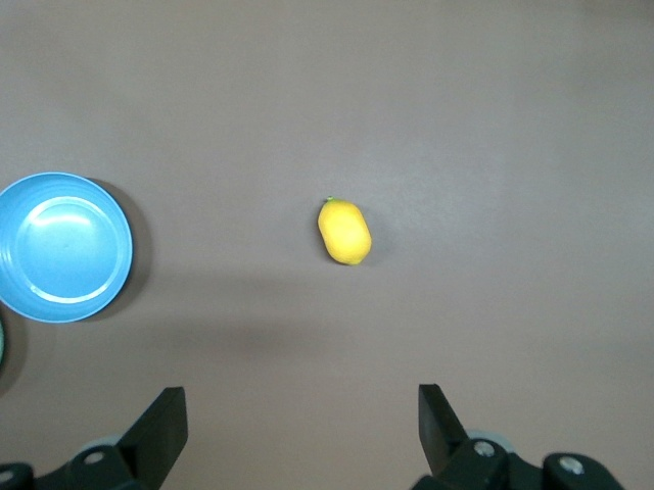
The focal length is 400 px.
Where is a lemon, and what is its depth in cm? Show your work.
Position in the image: (344, 231)
Opposite edges: (330, 196), (357, 264)
Apparent size = sqrt((357 - 330)^2 + (264 - 196)^2) = 73 px
True size ≈ 9.6 cm
Distance = focal length * true size / apparent size = 400 * 9.6 / 73 = 52.6 cm
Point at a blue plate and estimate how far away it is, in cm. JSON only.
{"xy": [64, 248], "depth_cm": 53.5}
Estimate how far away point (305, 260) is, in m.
0.546
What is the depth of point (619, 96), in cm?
53.9
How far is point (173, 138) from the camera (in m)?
0.537
